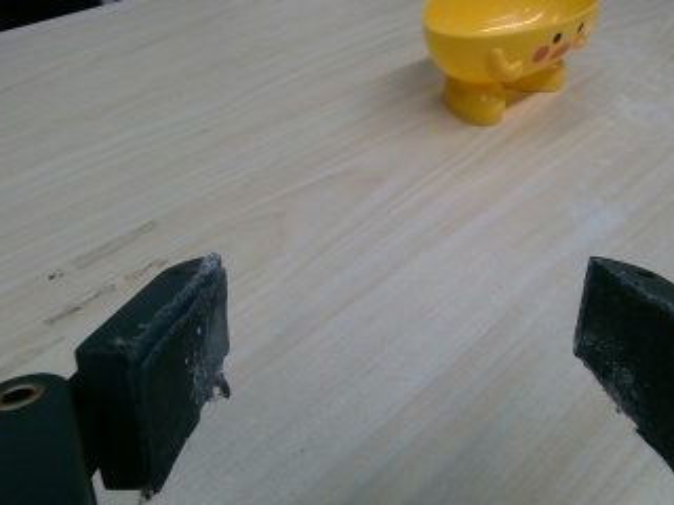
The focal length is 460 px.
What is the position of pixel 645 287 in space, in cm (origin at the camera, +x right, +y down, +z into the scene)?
(5.5, 0.6, 7.8)

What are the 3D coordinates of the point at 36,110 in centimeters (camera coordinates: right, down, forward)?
(-19.9, -9.5, 31.3)

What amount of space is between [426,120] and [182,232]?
158mm

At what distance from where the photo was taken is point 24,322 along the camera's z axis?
20.0 centimetres

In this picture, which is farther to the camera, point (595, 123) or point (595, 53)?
point (595, 53)

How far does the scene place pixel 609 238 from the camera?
0.208 meters

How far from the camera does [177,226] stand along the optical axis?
0.233 meters

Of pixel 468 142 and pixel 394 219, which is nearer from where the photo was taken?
pixel 394 219

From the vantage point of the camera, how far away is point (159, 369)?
0.227 feet

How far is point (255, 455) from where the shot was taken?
0.157 metres

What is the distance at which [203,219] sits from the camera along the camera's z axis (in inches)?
9.24

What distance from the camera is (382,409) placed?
0.164 meters

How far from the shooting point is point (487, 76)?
0.812ft

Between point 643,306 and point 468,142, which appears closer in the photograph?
point 643,306

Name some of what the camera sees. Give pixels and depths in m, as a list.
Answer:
- bowl [510,43]: 0.236 m

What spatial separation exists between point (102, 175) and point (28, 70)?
0.537 ft

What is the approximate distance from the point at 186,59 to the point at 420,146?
0.665ft

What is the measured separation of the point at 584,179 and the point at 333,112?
15.3cm
